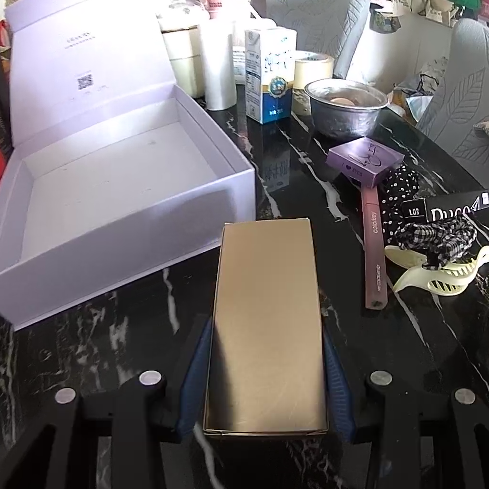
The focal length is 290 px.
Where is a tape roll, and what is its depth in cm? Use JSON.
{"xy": [312, 66], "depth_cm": 40.0}
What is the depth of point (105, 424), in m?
0.063
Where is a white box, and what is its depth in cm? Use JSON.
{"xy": [269, 62], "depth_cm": 28.6}
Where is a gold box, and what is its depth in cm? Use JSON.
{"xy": [264, 370], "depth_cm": 10.2}
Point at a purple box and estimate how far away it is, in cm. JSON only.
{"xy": [362, 159], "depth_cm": 24.7}
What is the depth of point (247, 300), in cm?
12.0
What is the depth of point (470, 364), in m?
0.153
